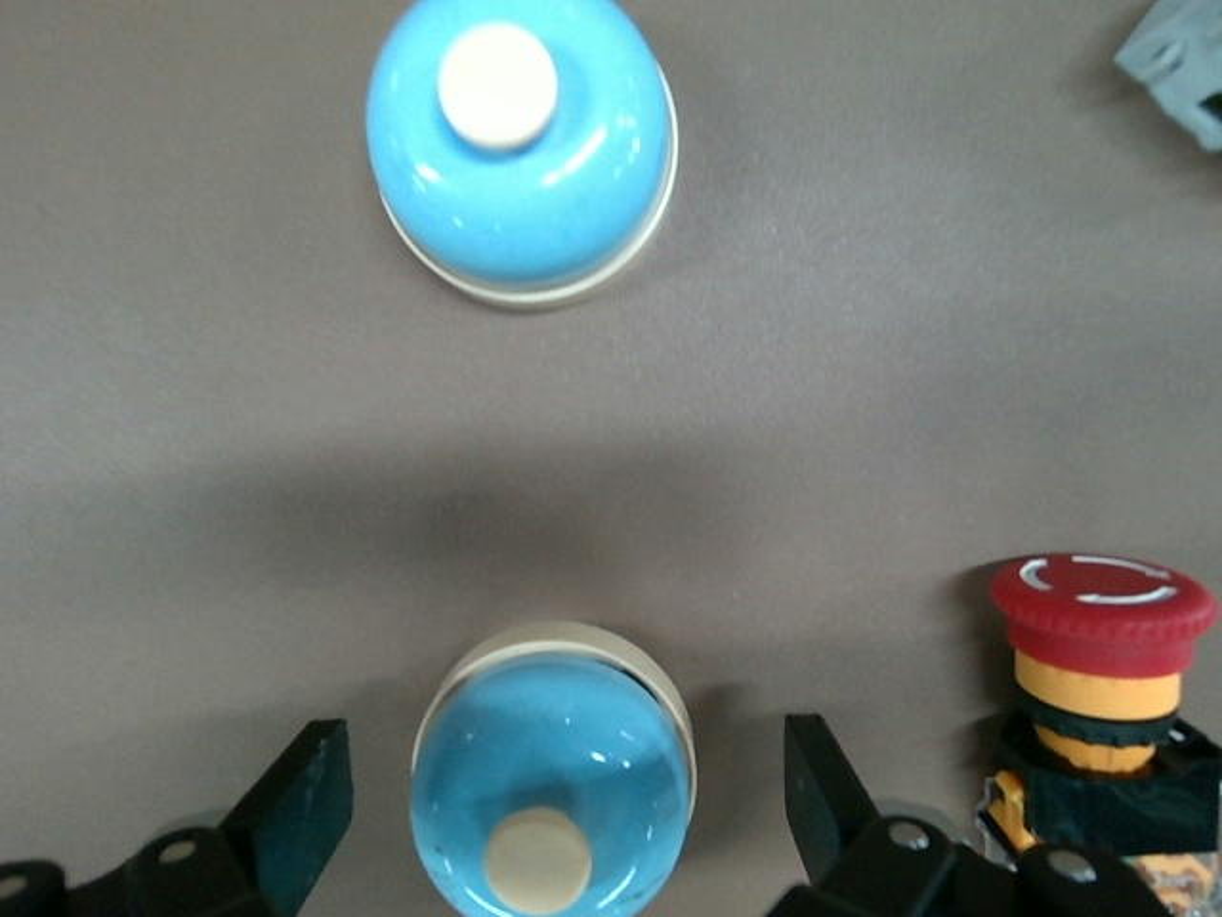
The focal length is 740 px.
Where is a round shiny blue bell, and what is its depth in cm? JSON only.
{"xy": [524, 138], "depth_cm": 12.3}
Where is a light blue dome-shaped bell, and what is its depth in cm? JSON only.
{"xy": [554, 782], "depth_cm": 14.0}
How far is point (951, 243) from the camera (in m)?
0.162
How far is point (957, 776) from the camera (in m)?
0.173
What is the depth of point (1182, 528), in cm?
16.7
